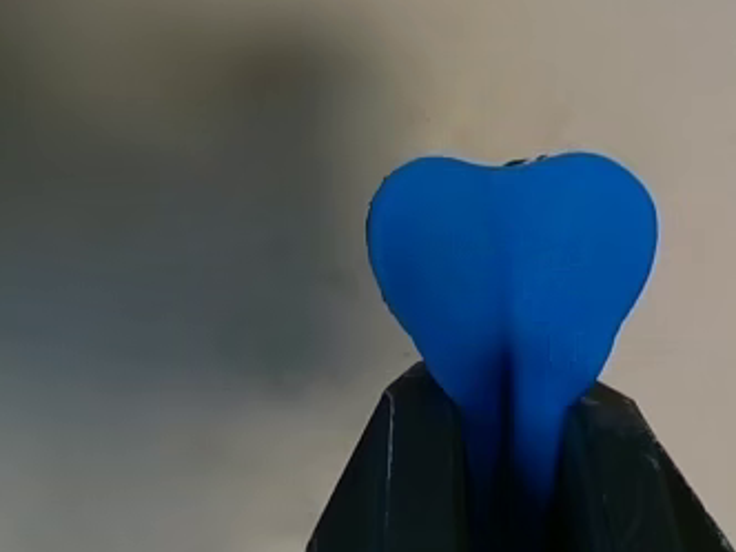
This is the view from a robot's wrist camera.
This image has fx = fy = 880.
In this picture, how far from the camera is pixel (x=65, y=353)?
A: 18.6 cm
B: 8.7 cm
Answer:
A: 18.6 cm
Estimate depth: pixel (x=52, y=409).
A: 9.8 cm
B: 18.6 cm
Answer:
B: 18.6 cm
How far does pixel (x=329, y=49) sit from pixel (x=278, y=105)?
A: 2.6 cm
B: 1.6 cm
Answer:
B: 1.6 cm
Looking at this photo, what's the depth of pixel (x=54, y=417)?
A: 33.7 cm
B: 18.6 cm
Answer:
B: 18.6 cm
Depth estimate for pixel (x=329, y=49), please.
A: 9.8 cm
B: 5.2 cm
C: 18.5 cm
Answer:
C: 18.5 cm
